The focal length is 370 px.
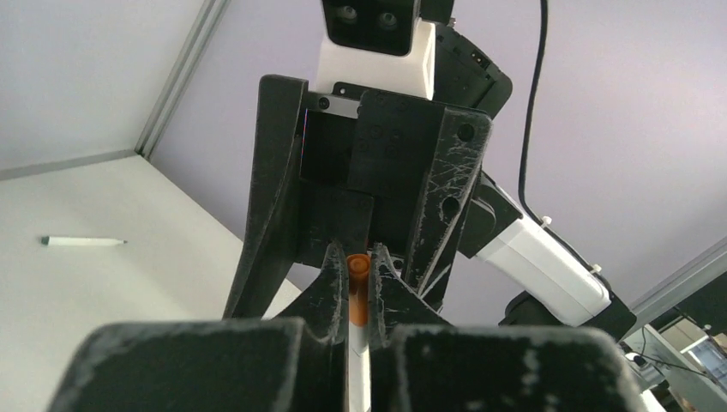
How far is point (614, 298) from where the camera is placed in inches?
14.80

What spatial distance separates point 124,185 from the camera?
2.357 ft

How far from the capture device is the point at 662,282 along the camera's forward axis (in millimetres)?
697

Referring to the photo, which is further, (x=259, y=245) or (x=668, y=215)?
(x=668, y=215)

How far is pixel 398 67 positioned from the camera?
173mm

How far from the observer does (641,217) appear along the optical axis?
67.2 cm

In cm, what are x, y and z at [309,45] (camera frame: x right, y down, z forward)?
(-10.9, -31.9, 72.6)

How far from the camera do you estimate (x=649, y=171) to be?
2.126 ft

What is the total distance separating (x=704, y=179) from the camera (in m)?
0.63

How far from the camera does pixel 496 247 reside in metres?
0.33

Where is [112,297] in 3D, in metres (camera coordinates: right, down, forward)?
(-0.373, 0.133, 0.540)

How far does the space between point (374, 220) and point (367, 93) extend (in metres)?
0.06

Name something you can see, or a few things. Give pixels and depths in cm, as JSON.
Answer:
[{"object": "orange cap", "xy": [358, 282], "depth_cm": 10.2}]

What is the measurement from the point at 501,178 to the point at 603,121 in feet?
0.64

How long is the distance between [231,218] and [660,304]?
913mm

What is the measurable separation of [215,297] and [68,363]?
0.23m

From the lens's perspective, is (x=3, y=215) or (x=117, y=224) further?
(x=117, y=224)
